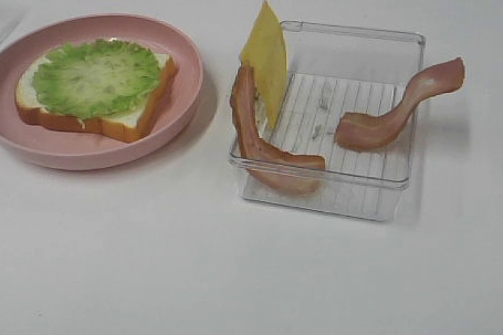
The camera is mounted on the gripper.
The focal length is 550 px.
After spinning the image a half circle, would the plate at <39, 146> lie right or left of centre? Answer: right
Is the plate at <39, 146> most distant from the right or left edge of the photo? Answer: right
